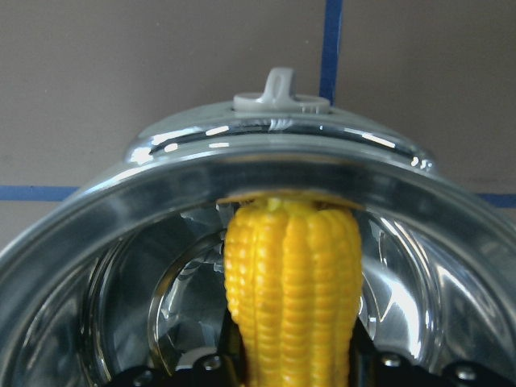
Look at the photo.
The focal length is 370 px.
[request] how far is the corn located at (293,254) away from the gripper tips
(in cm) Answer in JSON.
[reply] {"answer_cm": 5.6}
